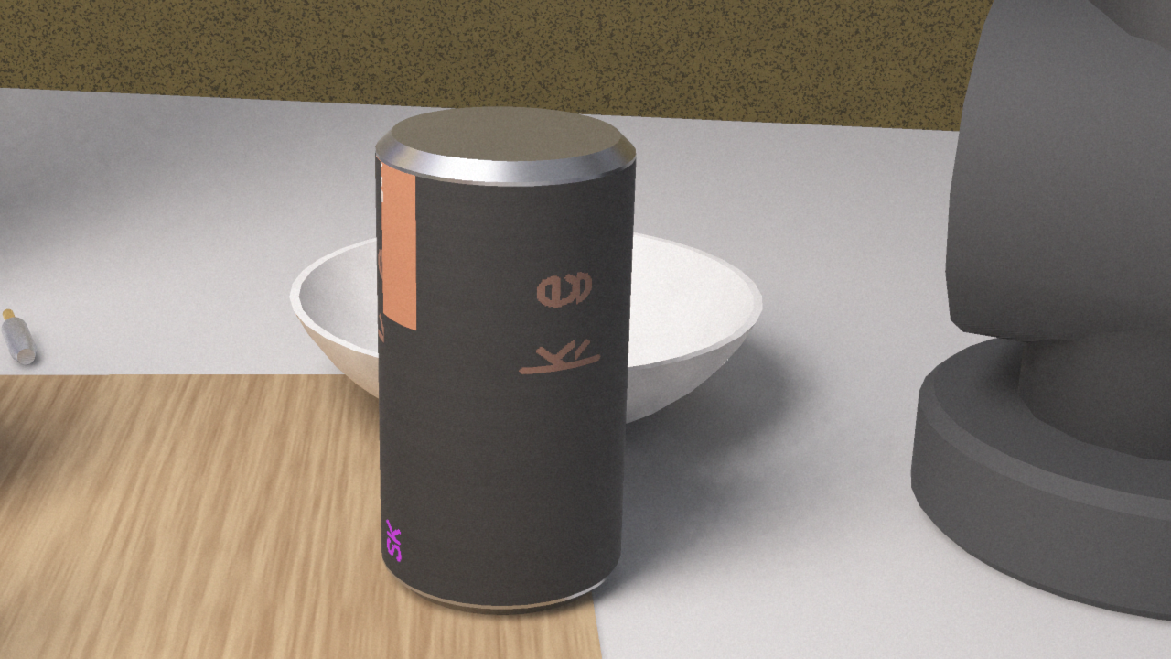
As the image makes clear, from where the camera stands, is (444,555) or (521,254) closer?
(521,254)

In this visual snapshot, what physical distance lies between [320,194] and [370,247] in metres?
0.212

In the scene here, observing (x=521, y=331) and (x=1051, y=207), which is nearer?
(x=521, y=331)

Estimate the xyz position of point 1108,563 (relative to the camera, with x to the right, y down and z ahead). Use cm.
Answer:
(13.8, 6.2, 44.7)

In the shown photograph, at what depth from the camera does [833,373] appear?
612 mm

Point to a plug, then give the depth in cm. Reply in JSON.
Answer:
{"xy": [18, 338], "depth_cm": 59.7}

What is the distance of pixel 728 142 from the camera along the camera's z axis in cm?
93.6

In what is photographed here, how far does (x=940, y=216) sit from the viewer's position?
80.9 centimetres

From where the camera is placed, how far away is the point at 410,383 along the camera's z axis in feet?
1.391

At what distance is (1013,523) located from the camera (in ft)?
1.513

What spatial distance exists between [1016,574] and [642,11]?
2.665 m

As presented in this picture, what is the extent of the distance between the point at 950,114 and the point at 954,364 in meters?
2.662

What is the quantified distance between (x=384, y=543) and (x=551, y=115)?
123 millimetres

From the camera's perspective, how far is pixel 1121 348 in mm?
459

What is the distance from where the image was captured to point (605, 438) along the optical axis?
43.5 cm

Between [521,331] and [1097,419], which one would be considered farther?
[1097,419]

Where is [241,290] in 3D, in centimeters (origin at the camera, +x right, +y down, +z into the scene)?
(-13.9, -1.6, 67.9)

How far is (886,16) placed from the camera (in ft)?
9.975
